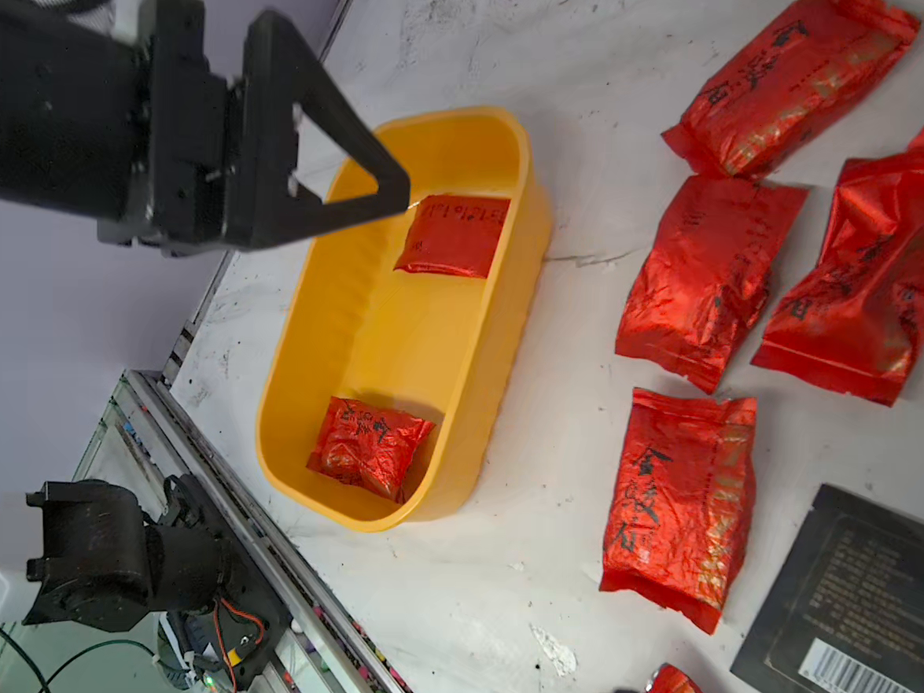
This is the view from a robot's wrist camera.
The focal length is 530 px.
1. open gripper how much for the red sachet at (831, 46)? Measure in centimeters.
5.7 cm
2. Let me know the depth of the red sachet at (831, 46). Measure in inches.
9.7 in
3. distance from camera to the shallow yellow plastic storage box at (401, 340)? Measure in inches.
15.6 in
